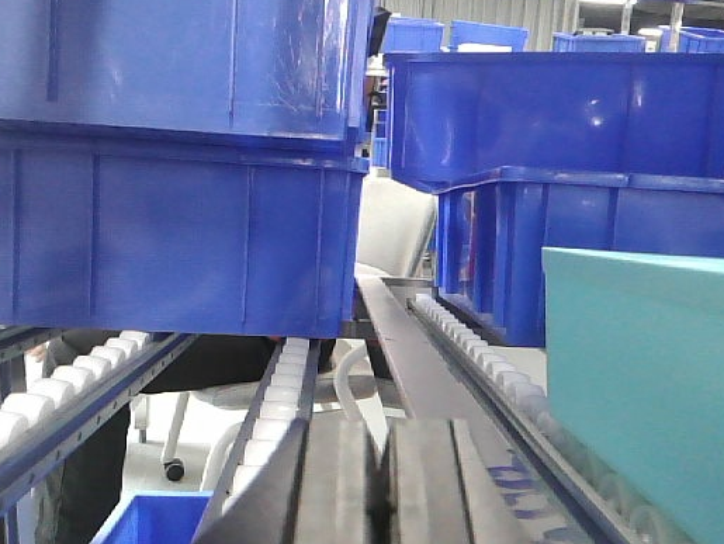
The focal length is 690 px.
Query: Which one is more in the foreground, the spot at (99, 222) or the spot at (423, 543)?
Result: the spot at (423, 543)
Query: Which one is more in the foreground, the spot at (360, 144) or the spot at (617, 510)?
Result: the spot at (617, 510)
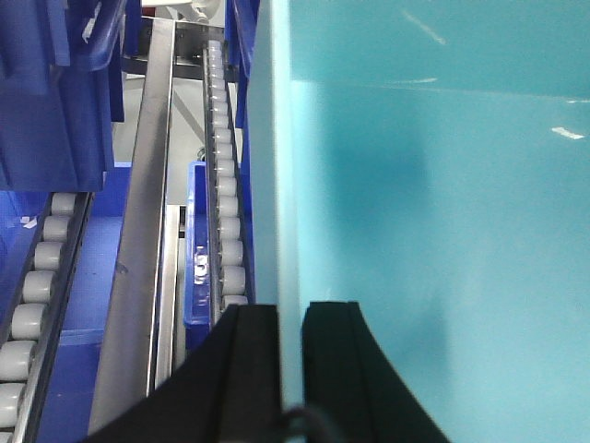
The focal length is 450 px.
Query: Which one is more in the foreground, the spot at (471, 252) or the spot at (15, 407)?
Result: the spot at (471, 252)
Query: Which one is more in the foreground, the spot at (29, 111) or the spot at (334, 371)?
Result: the spot at (334, 371)
